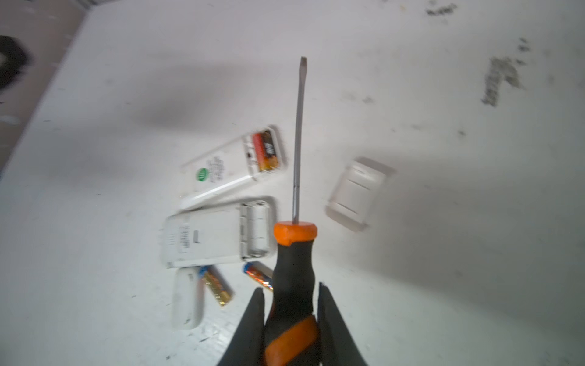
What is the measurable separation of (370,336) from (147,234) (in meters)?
0.270

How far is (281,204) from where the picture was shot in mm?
212

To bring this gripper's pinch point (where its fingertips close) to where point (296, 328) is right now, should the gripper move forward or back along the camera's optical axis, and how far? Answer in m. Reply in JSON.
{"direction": "back", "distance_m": 0.025}

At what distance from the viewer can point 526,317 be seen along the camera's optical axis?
13.3 centimetres

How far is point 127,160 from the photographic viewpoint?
1.026 feet

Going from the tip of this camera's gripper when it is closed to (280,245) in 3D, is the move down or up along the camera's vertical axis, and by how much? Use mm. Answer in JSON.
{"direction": "up", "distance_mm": 24}

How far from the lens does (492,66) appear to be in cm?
18.1

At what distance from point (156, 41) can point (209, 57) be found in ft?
0.504

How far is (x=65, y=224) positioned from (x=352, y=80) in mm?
462

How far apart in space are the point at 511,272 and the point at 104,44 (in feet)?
2.387

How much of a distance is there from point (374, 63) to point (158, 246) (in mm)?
316

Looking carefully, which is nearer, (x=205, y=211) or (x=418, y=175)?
(x=418, y=175)

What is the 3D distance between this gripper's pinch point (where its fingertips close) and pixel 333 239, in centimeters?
9.9

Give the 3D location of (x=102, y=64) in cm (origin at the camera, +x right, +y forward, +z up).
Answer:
(-39.5, 42.8, 22.6)

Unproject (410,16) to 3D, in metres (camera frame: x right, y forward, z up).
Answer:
(0.128, 0.222, 0.166)

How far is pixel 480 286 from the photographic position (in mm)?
145

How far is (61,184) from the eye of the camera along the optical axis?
13.97 inches

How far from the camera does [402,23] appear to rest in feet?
0.728

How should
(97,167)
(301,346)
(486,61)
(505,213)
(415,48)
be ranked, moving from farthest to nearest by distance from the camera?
(97,167), (415,48), (486,61), (505,213), (301,346)

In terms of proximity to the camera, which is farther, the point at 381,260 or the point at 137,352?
the point at 137,352

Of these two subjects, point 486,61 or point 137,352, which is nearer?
point 486,61

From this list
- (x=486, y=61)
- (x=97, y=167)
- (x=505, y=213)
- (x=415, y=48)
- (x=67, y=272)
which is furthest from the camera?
(x=97, y=167)

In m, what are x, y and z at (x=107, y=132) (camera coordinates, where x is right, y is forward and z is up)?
(-0.316, 0.351, 0.076)

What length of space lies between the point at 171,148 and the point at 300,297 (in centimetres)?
28.3

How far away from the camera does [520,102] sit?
0.167 m

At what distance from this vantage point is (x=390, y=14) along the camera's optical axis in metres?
0.230

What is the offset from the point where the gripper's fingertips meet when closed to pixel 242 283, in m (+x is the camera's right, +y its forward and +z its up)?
(-0.048, 0.108, -0.045)
